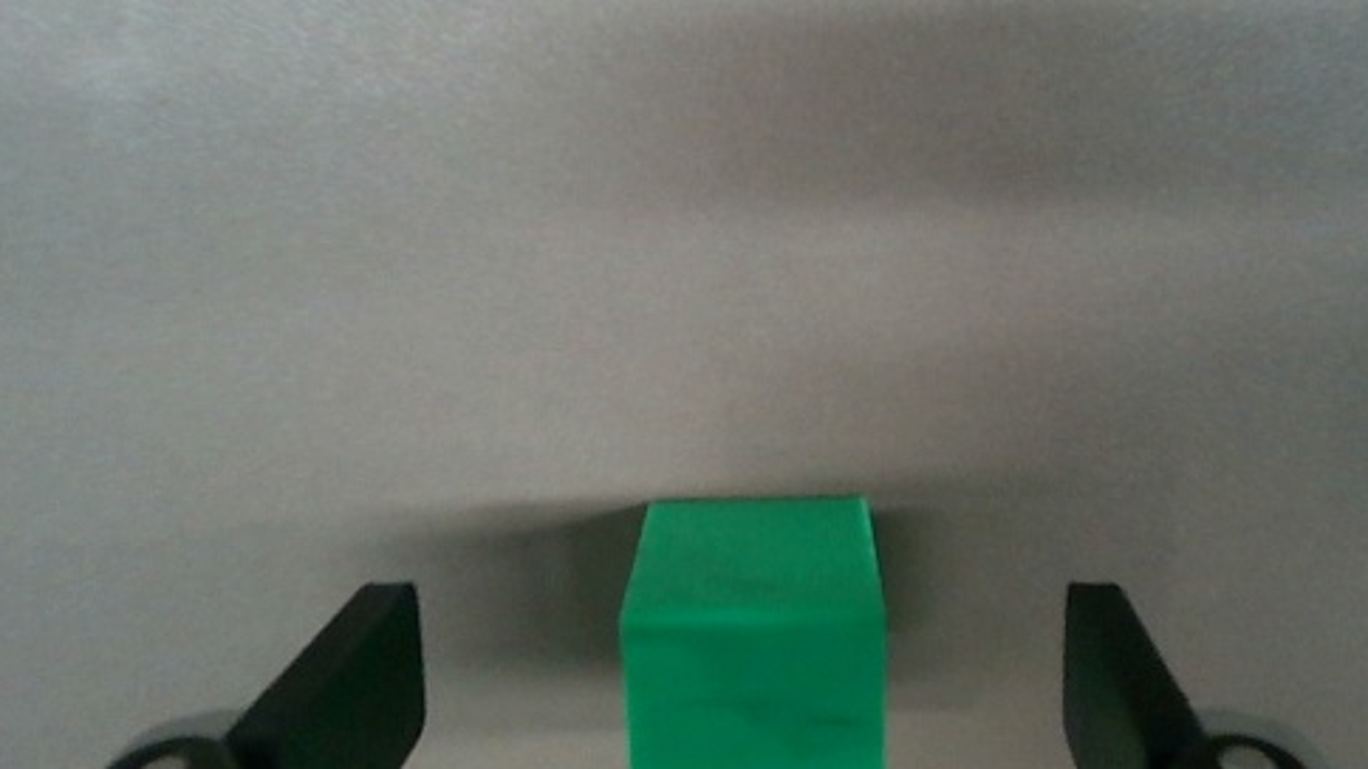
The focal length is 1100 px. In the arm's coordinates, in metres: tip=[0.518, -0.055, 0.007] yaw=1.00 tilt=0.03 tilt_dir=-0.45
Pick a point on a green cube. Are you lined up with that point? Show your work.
Green cube: at (753, 626)
Going straight down, the gripper lands at: (745, 655)
Error right in the picture ≈ 0.003 m
Error up in the picture ≈ 0.019 m
Picture right, in the arm's axes = (cos(yaw), sin(yaw)) = (cos(1.00), sin(1.00)) = (0.540, 0.841)
Picture up, in the arm's axes = (-sin(yaw), cos(yaw)) = (-0.841, 0.540)
Move = error right × picture right + error up × picture up = 0.003 × (0.540, 0.841) + 0.019 × (-0.841, 0.540) = (-0.014, 0.013) m
Goal = tip + move = (0.518, -0.055) + (-0.014, 0.013) = (0.504, -0.042) m
Distance to move = √((-0.014)² + 0.013²) = 0.019 m
Lined up (within 0.02 m)? 0.019 < 0.02, so yes
